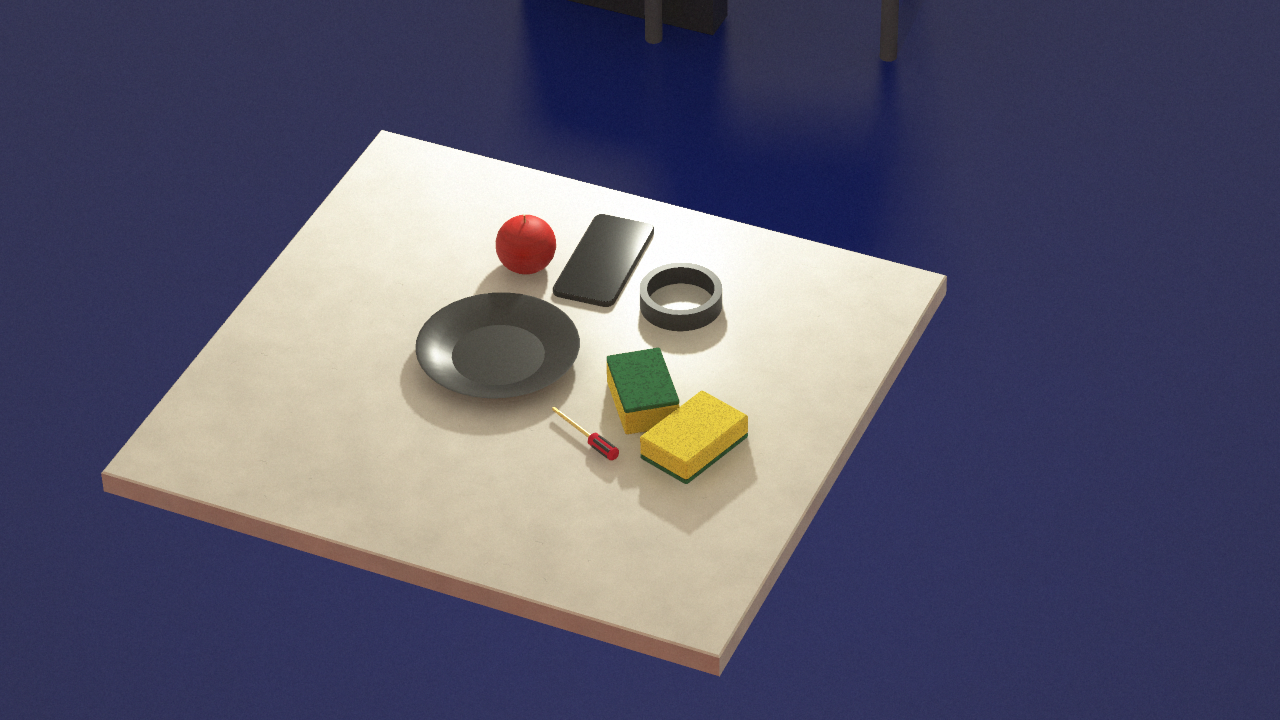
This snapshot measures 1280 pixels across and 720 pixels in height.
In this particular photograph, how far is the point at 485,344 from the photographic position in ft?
13.45

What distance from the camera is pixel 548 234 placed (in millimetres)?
4169

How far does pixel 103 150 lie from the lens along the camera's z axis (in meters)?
5.75

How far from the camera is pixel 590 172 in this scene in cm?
568.7

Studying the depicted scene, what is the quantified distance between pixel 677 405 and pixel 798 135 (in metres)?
1.83

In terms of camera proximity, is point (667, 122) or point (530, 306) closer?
point (530, 306)

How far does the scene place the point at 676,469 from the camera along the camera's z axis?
391.9 centimetres

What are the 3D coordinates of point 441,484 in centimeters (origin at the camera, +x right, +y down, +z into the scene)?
(-21.2, 13.3, 392.9)

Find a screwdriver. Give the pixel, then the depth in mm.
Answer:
(594, 439), 3957 mm

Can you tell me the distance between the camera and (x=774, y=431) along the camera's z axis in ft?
13.08

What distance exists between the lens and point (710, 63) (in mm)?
5901

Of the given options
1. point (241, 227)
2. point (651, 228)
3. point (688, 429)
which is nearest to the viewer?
point (688, 429)

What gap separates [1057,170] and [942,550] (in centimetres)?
87.9

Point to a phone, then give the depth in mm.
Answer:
(603, 260), 4202 mm

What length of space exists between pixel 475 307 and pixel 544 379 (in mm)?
149

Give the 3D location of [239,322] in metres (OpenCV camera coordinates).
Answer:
(-0.450, -0.042, 4.141)

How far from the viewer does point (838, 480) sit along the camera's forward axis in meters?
5.14

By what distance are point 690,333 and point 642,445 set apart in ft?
0.72

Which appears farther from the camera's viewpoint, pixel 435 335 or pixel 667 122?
pixel 667 122
